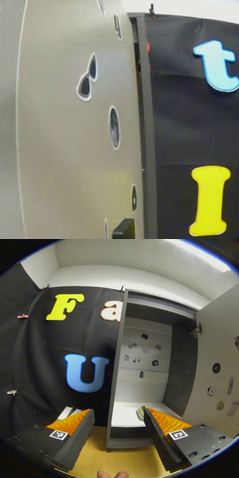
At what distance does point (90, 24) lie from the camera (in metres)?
0.187

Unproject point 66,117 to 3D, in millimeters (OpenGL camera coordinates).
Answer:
(-28, 2, -136)

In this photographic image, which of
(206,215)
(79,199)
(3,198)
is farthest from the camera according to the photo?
(206,215)

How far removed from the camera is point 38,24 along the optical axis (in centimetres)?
11.7

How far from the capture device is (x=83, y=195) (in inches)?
5.65

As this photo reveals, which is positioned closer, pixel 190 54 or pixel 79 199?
pixel 79 199

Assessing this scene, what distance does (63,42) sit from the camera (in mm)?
141

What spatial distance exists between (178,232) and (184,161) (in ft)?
1.001

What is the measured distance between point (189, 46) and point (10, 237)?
1.091m

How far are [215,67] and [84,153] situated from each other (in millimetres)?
989

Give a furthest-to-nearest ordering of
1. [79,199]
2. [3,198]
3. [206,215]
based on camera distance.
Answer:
[206,215]
[79,199]
[3,198]

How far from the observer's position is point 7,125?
0.311ft

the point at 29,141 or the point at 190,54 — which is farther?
the point at 190,54

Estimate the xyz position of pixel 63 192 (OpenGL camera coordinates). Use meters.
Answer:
(-0.028, -0.040, -0.121)

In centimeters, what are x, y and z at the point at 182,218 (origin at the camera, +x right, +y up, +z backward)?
(23.8, -40.4, -87.0)

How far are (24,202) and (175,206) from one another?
0.887 metres

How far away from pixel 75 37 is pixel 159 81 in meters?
0.860

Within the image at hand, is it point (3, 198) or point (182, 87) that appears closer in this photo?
point (3, 198)

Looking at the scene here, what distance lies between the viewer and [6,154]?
9.2 cm

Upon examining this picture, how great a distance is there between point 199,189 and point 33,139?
90.6cm

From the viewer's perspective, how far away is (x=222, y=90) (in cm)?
98.6

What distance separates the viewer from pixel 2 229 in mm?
86

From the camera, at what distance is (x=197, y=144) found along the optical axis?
36.95 inches
